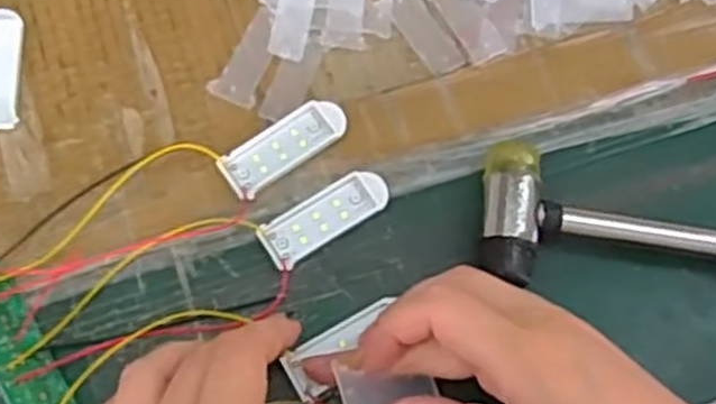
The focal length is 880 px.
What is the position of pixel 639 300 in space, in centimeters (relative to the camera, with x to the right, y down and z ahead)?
(11.7, 4.1, 37.3)

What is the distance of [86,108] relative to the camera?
384 millimetres

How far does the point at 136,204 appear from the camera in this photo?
37.0 centimetres

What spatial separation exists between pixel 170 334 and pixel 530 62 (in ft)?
0.664

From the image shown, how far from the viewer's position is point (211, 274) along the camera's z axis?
0.366 metres

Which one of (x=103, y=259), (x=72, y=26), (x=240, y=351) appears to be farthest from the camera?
(x=72, y=26)

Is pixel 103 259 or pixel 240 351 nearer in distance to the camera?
pixel 240 351

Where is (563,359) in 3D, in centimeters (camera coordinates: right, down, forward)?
(6.8, 5.3, 29.7)

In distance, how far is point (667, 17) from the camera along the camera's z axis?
42.1cm

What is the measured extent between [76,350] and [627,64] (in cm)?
27.5

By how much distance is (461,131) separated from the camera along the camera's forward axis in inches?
15.54

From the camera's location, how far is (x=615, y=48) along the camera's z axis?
415mm

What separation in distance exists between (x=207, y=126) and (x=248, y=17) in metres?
0.057

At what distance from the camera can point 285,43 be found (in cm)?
39.7

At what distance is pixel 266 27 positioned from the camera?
400 millimetres

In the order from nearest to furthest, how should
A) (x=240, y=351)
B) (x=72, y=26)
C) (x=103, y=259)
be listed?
(x=240, y=351)
(x=103, y=259)
(x=72, y=26)

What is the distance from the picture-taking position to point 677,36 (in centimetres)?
41.9

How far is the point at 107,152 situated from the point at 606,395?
225 millimetres

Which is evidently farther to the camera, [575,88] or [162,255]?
[575,88]

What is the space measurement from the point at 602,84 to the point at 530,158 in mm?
65

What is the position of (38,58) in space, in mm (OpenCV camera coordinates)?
(-143, -64, 390)

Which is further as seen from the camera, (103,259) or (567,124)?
(567,124)

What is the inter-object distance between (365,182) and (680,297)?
0.141 m
